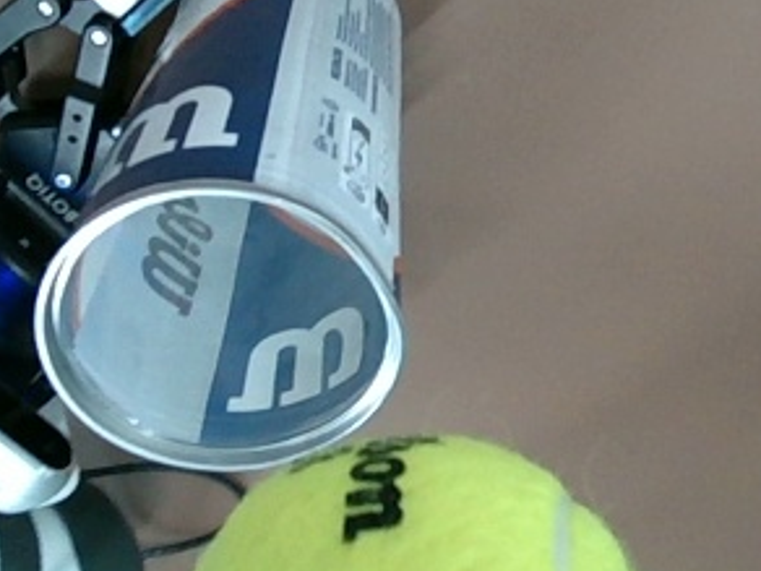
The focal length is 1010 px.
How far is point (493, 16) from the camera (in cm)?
39.7
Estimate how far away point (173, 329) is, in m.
0.26
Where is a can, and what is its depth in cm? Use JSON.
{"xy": [220, 316], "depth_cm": 26.7}
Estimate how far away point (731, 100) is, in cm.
42.8
